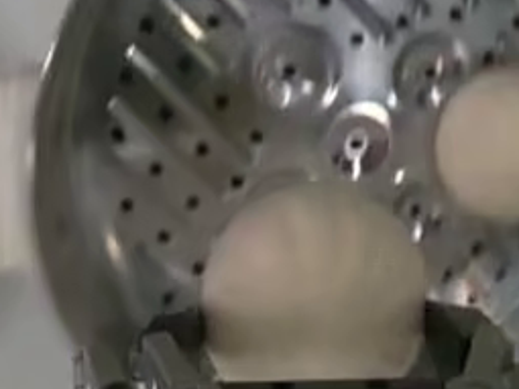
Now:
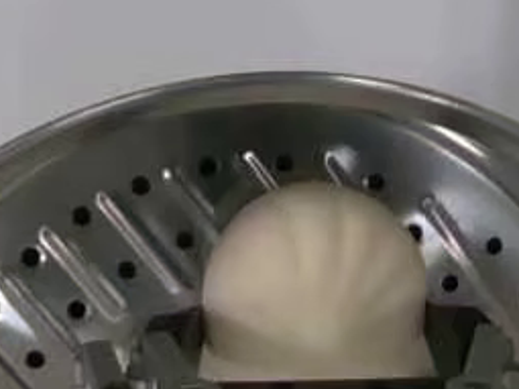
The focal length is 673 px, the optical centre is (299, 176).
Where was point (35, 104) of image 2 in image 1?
out of view
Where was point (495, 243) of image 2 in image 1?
out of view
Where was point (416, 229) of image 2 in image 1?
out of view
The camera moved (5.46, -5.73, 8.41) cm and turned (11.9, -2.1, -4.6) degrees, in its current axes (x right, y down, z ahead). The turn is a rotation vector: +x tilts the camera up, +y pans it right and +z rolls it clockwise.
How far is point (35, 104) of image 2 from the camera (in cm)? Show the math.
In image 1: out of view, so can't triangulate
Depth ≈ 37.6 cm
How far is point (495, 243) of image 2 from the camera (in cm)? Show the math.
In image 1: out of view, so can't triangulate
Depth ≈ 26.8 cm
